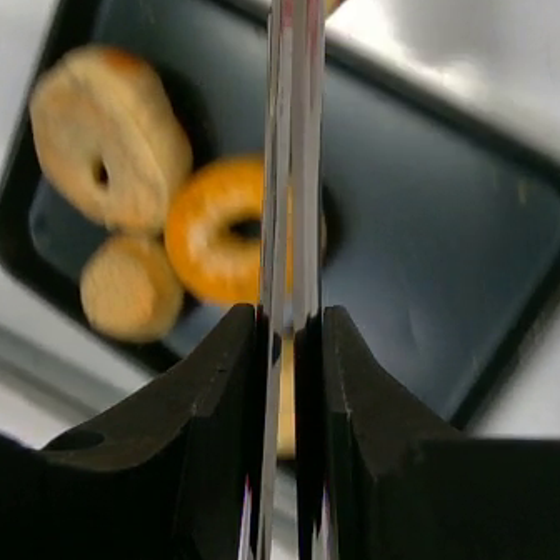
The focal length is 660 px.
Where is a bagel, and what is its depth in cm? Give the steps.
Location: (212, 257)
Endpoints: (209, 300), (216, 162)
Size in the image = √((216 - 209)² + (300 - 162)²) = 138 px
Real size ≈ 8.0 cm
Distance from the camera = focal length · real size / size in the image = 660 · 8.0 / 138 = 38.3 cm
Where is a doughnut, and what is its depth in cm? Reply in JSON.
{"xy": [112, 147], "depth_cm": 37.5}
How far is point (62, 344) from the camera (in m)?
0.474
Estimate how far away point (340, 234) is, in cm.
38.2
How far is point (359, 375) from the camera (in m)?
0.100
